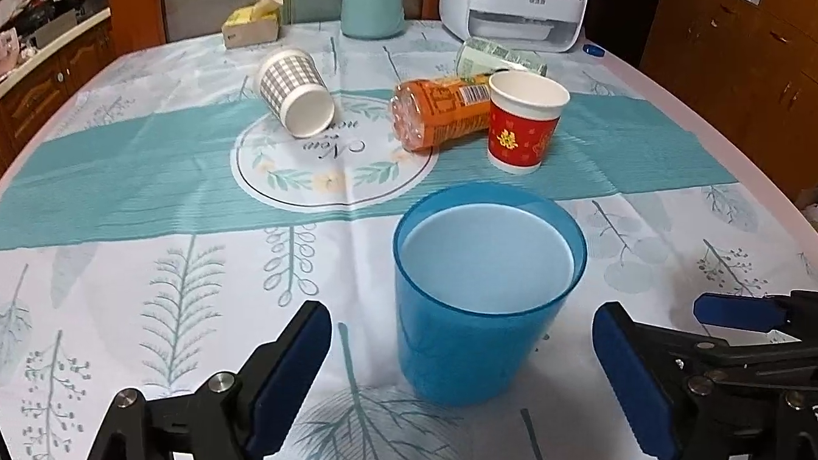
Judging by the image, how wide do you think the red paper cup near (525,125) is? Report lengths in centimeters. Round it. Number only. 6
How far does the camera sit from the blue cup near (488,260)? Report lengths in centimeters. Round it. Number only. 13
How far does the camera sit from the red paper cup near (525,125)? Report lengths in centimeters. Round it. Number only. 30
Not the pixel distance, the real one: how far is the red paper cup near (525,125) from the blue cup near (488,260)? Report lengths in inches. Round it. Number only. 7
